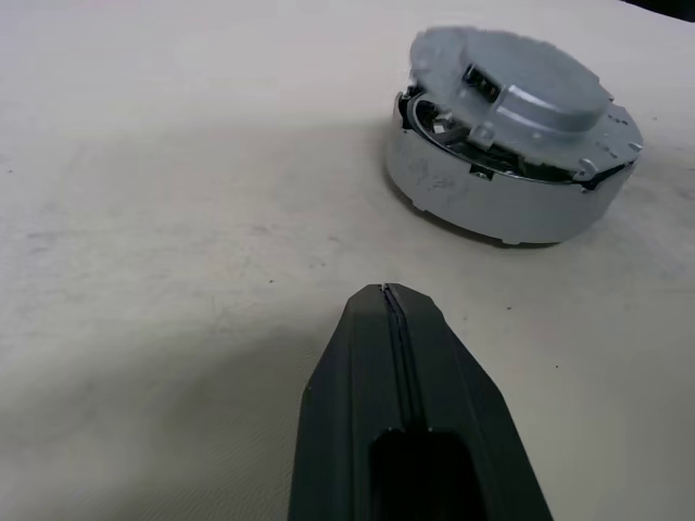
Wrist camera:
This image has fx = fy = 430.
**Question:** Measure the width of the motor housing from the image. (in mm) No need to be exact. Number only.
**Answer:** 85

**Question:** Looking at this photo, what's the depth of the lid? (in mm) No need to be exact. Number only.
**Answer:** 132

